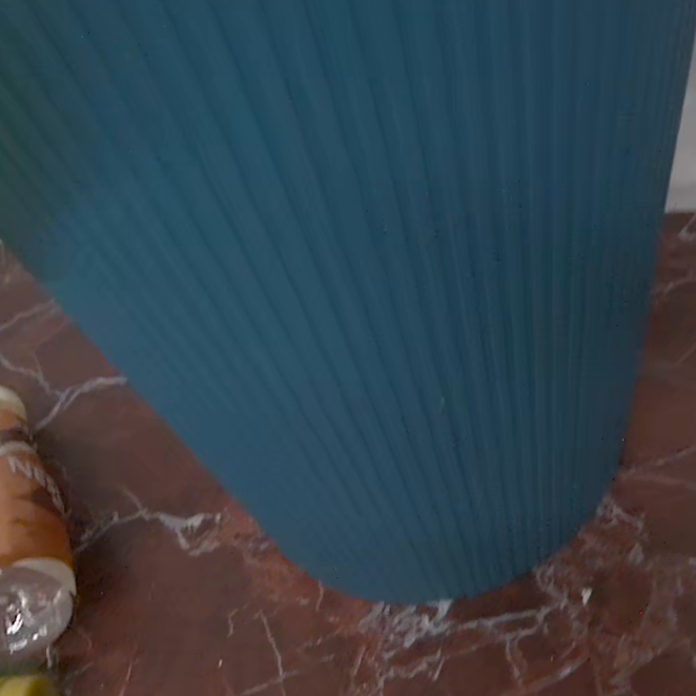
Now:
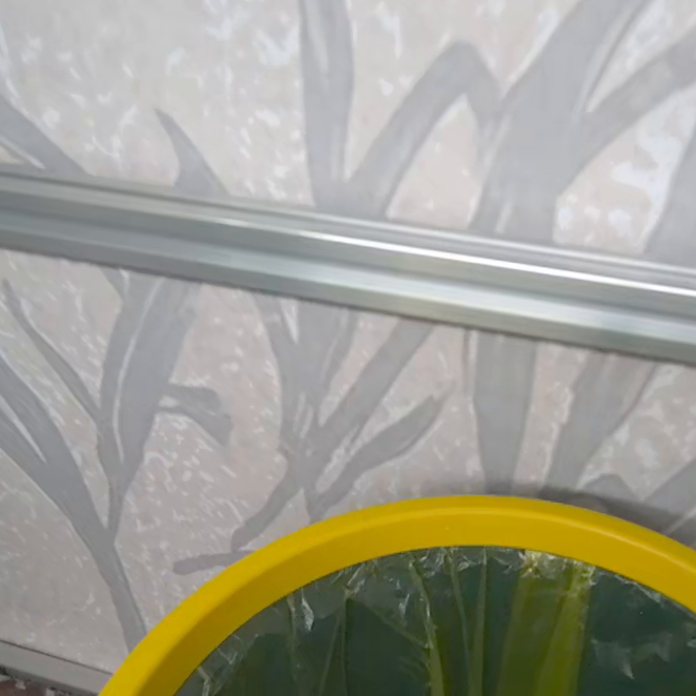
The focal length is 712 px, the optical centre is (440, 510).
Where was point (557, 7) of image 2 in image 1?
out of view
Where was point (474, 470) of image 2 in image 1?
out of view
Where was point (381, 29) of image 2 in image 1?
out of view
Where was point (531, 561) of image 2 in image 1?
out of view
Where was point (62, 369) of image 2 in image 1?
out of view
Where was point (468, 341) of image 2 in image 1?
out of view
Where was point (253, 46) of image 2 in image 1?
out of view
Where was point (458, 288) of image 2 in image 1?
out of view
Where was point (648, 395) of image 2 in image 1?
out of view
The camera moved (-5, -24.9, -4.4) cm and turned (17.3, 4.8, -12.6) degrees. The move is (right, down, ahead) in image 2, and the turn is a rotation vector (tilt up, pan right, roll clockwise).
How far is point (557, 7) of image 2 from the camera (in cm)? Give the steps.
In image 1: out of view, so can't triangulate
Estimated depth ≈ 27.4 cm
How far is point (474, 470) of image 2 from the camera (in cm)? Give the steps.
In image 1: out of view, so can't triangulate
Estimated depth ≈ 41.3 cm
